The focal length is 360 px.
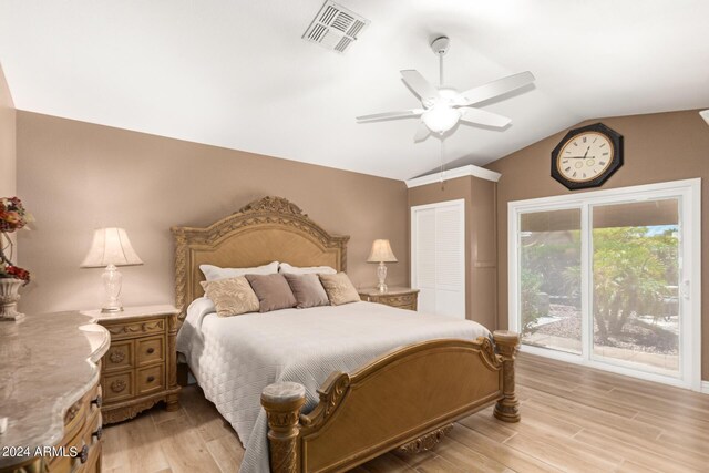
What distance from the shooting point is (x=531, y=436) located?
2.45 meters

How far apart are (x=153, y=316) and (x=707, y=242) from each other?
4.83 meters

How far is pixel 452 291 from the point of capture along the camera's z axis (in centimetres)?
468

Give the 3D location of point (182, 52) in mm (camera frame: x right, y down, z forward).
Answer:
(-1177, -1257, 2443)

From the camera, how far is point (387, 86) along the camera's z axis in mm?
3107

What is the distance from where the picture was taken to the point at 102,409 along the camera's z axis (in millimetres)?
2482

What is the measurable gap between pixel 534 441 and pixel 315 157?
11.1 ft

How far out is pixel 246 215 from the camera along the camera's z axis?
3.70m

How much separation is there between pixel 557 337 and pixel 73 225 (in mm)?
5123

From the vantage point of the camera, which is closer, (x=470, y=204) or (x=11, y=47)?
(x=11, y=47)

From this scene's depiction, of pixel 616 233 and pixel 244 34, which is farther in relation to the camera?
pixel 616 233

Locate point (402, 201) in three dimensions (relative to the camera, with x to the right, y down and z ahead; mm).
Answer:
(718, -528, 5328)

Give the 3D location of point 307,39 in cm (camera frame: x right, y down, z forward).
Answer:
(-32, -135, 244)

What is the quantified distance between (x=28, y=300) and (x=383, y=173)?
392 centimetres

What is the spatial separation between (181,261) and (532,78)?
3.14m

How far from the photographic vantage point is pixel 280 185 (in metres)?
4.09

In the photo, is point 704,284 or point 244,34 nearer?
point 244,34

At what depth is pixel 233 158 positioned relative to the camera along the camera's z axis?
3.75 m

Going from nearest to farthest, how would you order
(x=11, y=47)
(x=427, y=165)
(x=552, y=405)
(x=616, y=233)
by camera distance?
1. (x=11, y=47)
2. (x=552, y=405)
3. (x=616, y=233)
4. (x=427, y=165)

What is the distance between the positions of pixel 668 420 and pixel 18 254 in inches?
201

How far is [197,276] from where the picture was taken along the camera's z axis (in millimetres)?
3422

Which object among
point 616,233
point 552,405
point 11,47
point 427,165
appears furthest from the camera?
point 427,165

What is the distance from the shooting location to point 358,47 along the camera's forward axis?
8.45 ft
